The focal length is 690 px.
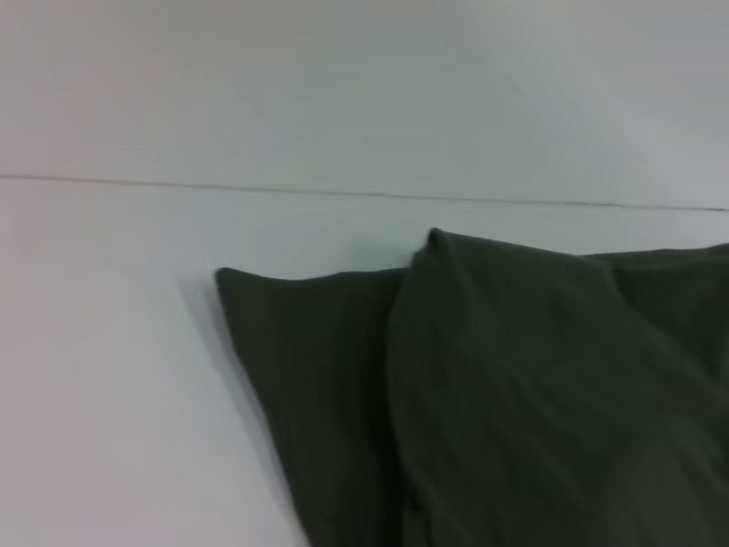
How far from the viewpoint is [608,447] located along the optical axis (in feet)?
0.992

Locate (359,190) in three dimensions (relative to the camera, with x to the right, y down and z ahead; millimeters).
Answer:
(1, -49, 389)

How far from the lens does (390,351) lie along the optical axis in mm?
304

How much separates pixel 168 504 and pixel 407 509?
0.085 metres

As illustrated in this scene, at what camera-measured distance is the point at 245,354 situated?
0.922ft

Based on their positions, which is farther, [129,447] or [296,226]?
[296,226]

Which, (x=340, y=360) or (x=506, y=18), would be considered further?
(x=506, y=18)

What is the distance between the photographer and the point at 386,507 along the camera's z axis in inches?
10.02

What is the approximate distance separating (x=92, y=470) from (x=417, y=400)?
127 millimetres

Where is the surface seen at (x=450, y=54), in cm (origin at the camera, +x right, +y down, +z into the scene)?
(7.5, -18.1, 56.1)

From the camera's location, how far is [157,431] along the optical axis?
248 millimetres

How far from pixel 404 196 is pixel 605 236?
13.5 centimetres

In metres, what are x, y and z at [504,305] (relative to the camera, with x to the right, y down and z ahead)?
(0.073, 0.014, 0.345)

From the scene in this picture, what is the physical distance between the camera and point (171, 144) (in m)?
0.366

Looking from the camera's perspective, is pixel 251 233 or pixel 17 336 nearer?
pixel 17 336

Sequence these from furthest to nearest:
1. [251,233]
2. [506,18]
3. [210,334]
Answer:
1. [506,18]
2. [251,233]
3. [210,334]

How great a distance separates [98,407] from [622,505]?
20.7 centimetres

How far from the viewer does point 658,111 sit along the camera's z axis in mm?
617

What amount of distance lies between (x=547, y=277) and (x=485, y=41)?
31.3 cm

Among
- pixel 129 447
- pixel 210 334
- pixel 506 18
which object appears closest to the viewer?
pixel 129 447

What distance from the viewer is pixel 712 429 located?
33.4 centimetres

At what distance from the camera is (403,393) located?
0.954 feet

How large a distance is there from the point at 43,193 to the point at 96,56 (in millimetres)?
125
